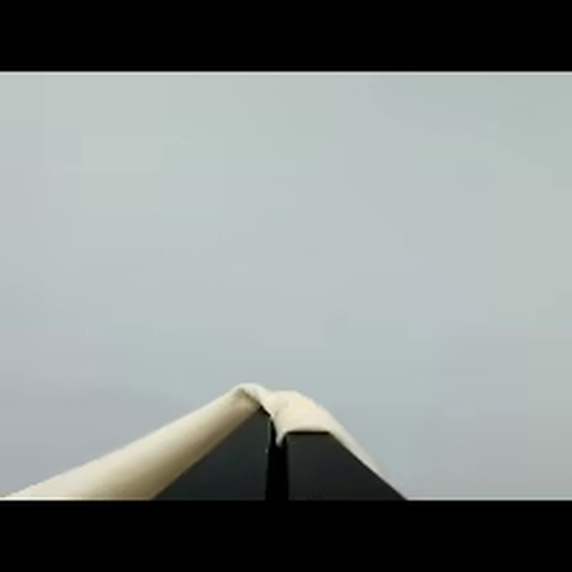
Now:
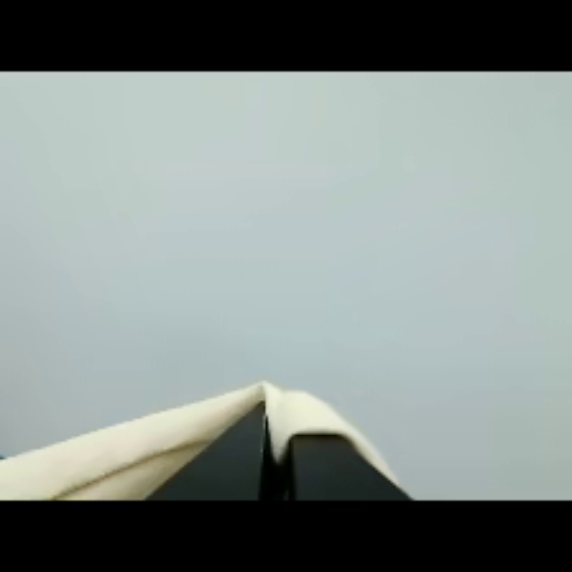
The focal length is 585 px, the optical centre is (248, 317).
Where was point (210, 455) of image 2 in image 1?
on the gripper
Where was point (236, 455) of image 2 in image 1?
on the gripper
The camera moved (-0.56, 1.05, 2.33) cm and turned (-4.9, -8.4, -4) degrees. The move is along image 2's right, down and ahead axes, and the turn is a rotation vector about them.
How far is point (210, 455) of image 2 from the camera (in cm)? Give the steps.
Match in image 1: it moves with the camera, so can't triangulate
Depth by eye ≈ 12.4 cm
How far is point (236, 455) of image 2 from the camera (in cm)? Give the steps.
Match in image 1: it moves with the camera, so can't triangulate
Depth by eye ≈ 12.3 cm
